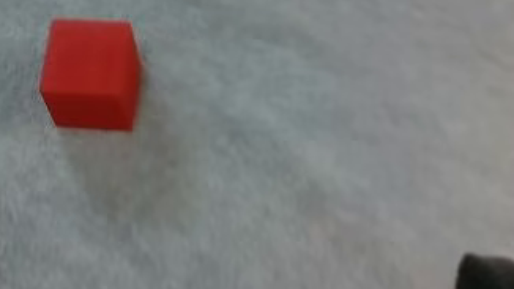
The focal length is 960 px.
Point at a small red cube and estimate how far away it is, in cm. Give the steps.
Pixel: (92, 75)
Endpoints: (88, 127), (92, 21)
Span in pixels = √((92 − 88)² + (127 − 21)²) = 106 px
True span ≈ 5.2 cm
Distance from the camera = focal length × true span / span in pixels = 960 × 5.2 / 106 = 47.1 cm
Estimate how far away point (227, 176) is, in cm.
45.5
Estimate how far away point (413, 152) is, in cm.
44.8
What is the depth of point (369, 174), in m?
0.45
